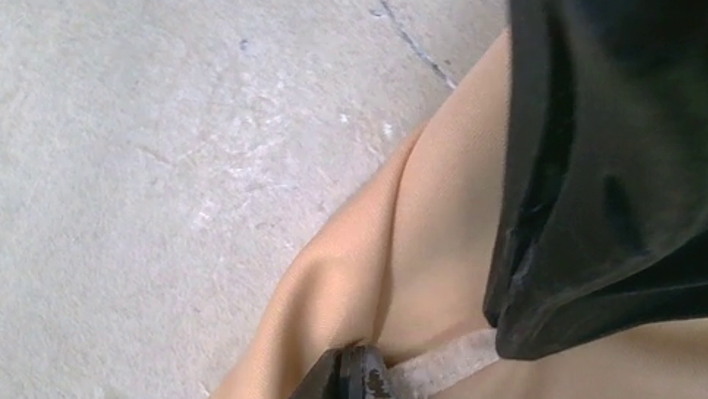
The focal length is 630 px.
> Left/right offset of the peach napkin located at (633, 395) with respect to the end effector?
6.5 centimetres to the right
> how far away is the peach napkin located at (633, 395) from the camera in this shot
~14.3 centimetres
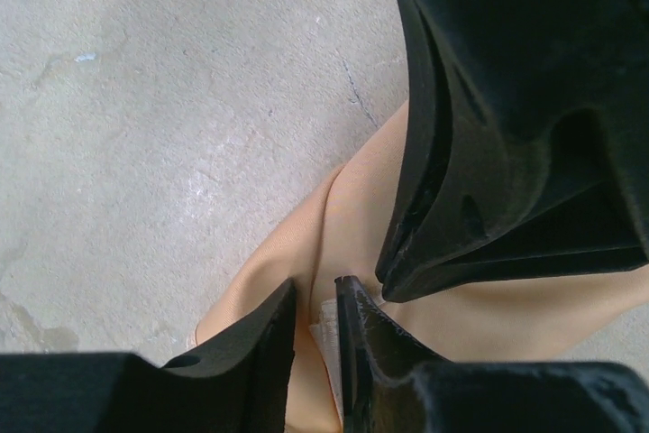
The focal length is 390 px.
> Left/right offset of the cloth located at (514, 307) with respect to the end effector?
7.3 centimetres to the right
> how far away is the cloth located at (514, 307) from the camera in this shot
~14.5 centimetres
